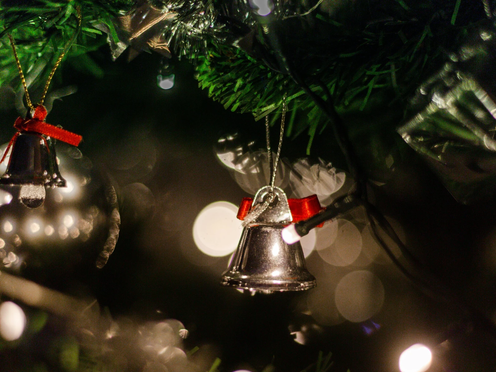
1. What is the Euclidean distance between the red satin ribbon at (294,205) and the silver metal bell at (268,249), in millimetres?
Estimated: 15 mm.
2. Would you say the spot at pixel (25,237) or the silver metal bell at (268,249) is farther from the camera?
It's the spot at pixel (25,237).
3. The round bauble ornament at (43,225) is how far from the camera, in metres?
Around 0.193 m.
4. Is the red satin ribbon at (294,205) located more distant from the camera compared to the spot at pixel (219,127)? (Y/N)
N
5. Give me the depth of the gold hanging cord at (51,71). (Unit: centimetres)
The camera is 16.2 cm from the gold hanging cord at (51,71).
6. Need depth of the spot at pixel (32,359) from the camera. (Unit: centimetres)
Roughly 18.3 cm.
